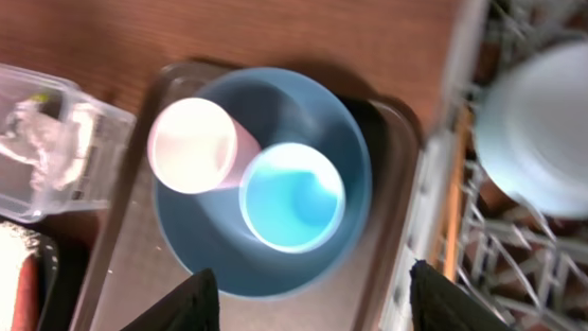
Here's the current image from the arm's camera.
Which has more distance from the camera: point (280, 44) or point (532, 42)?
Point (280, 44)

Report the depth value at point (141, 97). [centimetres]
About 41.0 cm

From where the camera sits, does point (446, 179) lie nearer than point (93, 167)? (yes/no)
Yes

